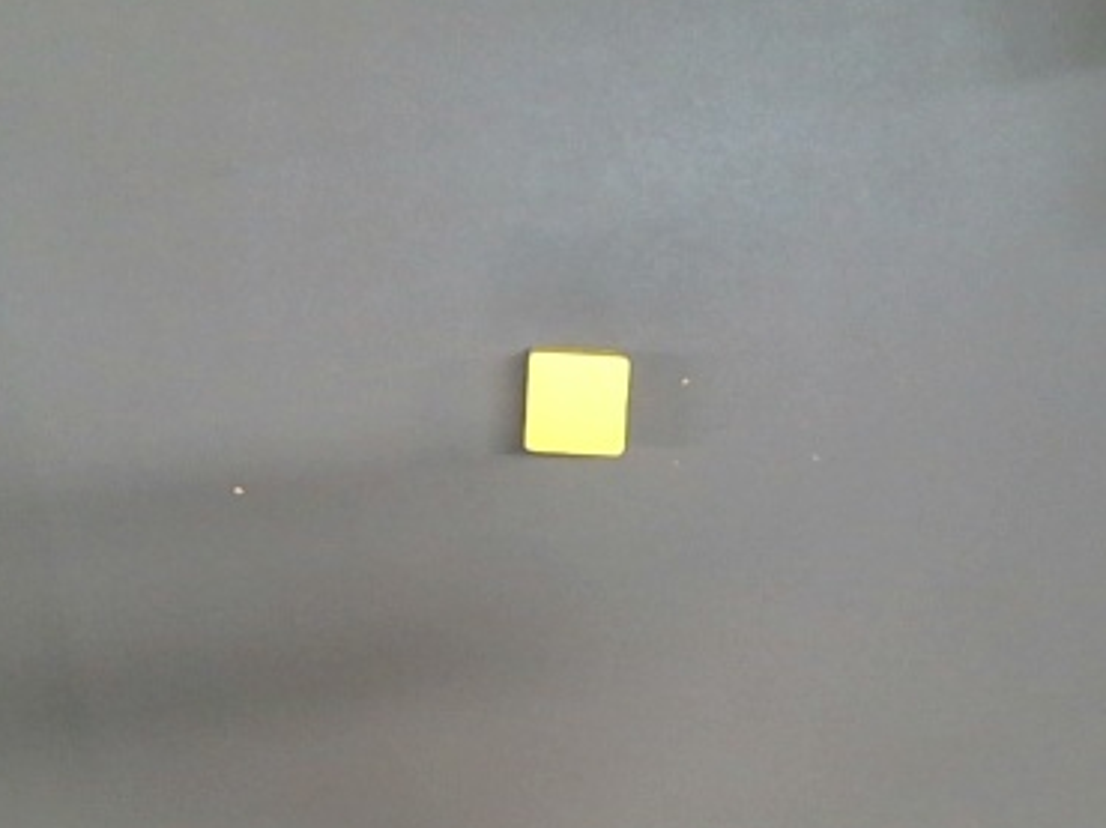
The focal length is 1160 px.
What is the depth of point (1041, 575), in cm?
63.7
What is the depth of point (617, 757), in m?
0.662
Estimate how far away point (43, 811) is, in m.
0.672
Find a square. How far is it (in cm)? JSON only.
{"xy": [578, 405], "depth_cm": 57.0}
